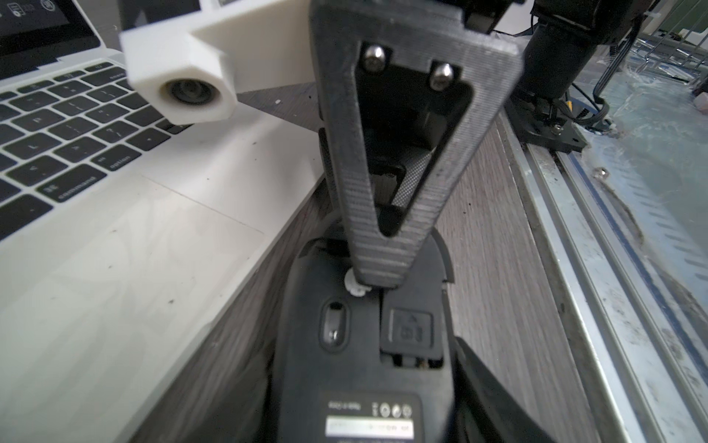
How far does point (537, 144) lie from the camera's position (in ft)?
0.830

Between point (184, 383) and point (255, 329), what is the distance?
26 millimetres

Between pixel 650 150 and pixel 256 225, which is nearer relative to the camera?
pixel 256 225

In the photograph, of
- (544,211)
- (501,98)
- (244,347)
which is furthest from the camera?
(544,211)

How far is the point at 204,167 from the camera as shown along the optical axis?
5.78 inches

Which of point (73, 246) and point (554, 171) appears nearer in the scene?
point (73, 246)

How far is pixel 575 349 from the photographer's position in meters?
0.127

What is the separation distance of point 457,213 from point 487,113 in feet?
0.346

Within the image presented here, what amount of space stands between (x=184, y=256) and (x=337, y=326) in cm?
8.2

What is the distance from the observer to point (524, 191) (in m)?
0.204

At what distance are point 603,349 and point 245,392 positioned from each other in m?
0.169

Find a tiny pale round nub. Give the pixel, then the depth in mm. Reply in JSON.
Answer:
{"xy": [354, 284], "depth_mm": 83}

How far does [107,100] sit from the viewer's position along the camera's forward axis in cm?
16.7

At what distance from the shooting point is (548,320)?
0.134 metres

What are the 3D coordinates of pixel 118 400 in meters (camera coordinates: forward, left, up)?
(0.079, 0.078, -0.056)

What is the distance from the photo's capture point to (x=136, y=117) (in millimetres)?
161

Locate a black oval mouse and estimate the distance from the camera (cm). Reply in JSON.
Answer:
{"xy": [360, 346], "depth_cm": 7.4}

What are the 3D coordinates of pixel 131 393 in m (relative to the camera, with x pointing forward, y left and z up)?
(0.081, 0.075, -0.055)

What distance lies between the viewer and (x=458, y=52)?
70 mm
